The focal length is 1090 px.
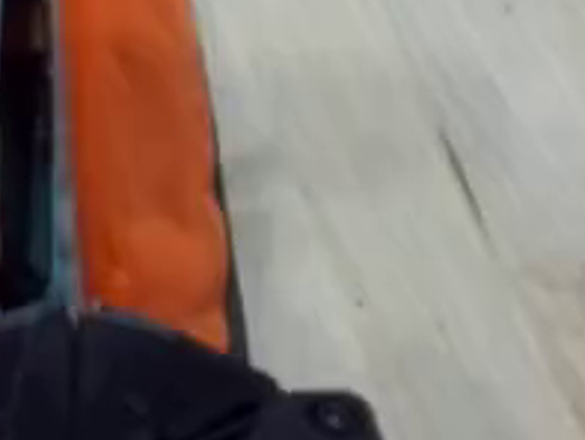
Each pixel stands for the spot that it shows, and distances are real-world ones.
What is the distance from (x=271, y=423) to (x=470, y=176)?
0.642 feet

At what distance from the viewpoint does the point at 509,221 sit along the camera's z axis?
0.32 metres

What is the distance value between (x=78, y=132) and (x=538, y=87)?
167 mm

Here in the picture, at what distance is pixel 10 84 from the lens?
230mm

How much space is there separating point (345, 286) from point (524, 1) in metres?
0.11

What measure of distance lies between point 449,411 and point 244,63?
0.12 metres

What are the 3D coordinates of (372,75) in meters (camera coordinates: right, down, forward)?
(0.022, -0.043, 0.336)

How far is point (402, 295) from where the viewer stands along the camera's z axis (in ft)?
1.02

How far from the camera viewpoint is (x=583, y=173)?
331 mm

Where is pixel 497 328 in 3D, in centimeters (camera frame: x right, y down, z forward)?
(5.4, 3.0, 31.2)

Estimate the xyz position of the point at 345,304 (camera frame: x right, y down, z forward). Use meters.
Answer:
(0.014, 0.024, 0.309)

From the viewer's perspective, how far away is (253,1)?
0.34m

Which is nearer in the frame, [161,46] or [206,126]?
[161,46]

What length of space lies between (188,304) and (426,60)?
13.5 cm

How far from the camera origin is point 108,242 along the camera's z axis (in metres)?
0.22

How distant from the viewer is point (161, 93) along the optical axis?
0.24 metres

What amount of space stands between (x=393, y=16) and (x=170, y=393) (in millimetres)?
217

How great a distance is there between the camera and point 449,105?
1.099 feet

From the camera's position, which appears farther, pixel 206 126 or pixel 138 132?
pixel 206 126

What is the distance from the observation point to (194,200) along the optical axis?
0.25 meters
